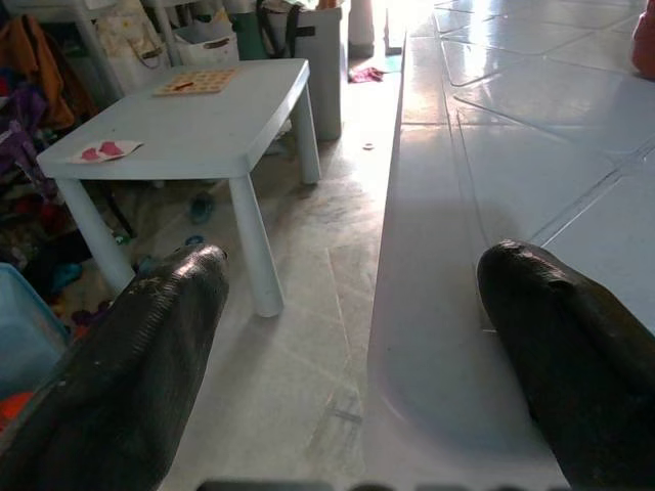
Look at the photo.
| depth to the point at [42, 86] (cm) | 115 |
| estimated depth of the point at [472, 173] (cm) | 17 |
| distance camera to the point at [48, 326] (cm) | 96 |
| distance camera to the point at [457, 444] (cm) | 8 |
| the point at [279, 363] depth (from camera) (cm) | 99 |
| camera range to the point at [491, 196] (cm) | 16 |
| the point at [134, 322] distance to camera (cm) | 7 |
